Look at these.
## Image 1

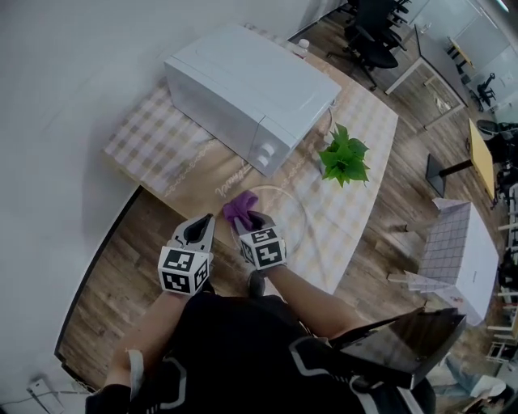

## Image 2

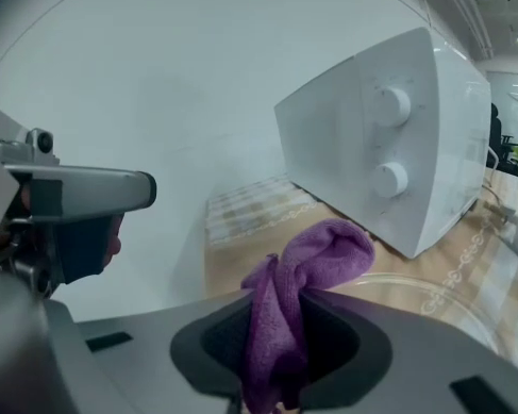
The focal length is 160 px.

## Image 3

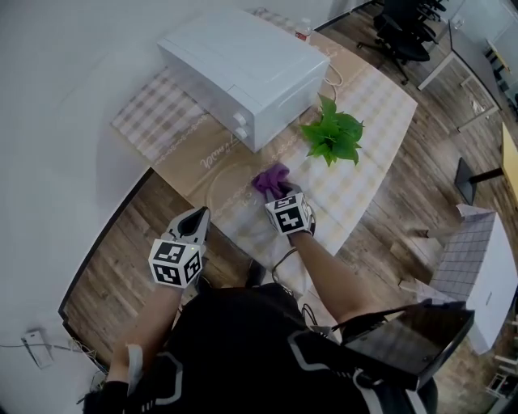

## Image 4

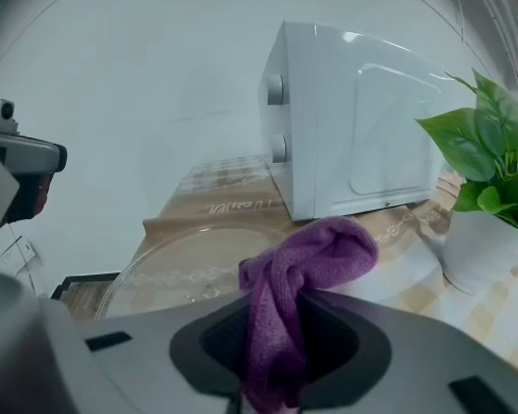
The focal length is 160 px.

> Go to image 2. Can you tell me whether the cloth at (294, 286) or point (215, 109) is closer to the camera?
The cloth at (294, 286)
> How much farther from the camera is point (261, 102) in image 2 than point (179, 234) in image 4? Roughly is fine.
0.43 metres
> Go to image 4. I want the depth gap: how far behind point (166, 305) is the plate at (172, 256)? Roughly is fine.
0.07 metres
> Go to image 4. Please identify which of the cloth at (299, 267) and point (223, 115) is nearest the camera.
The cloth at (299, 267)
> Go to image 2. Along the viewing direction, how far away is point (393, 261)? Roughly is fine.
0.16 metres
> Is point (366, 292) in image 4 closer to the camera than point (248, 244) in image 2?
Yes
